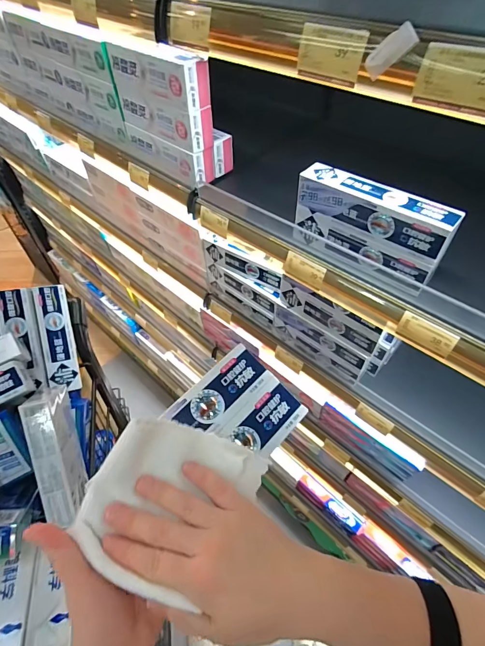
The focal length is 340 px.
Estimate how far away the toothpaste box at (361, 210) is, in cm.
41.2
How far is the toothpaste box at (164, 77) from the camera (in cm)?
52.7
